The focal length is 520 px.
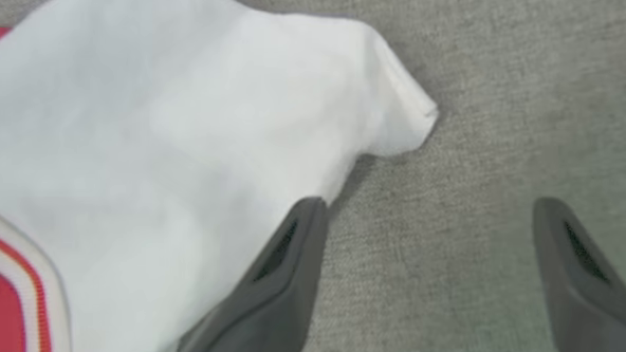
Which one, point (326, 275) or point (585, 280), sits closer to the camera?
point (585, 280)

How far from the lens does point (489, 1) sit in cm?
13.0

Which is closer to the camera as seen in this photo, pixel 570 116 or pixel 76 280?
pixel 570 116

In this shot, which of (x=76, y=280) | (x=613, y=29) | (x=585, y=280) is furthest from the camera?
(x=76, y=280)

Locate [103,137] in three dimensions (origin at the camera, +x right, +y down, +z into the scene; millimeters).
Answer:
(-49, -9, 134)

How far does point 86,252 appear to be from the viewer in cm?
13.9

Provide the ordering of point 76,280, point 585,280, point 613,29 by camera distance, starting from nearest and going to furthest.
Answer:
point 585,280
point 613,29
point 76,280

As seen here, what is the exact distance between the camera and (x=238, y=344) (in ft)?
0.255

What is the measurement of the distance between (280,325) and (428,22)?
0.090 m

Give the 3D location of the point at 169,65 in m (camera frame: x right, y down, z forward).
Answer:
(-0.034, -0.027, 0.134)

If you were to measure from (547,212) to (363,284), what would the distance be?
0.187 feet

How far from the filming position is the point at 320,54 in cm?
12.4

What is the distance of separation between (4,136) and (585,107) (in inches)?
5.33

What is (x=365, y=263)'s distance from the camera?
136 millimetres

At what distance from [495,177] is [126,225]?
0.298 feet

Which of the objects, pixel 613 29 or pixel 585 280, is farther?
pixel 613 29

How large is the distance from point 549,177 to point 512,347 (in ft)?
0.142

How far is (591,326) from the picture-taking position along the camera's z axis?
72 mm

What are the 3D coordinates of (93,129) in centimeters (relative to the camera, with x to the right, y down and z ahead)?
(-5.1, -1.1, 13.4)

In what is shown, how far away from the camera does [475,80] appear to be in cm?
12.9

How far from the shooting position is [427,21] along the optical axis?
0.444 ft

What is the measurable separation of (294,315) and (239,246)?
4.7 centimetres

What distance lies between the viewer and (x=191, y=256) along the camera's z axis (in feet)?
0.430
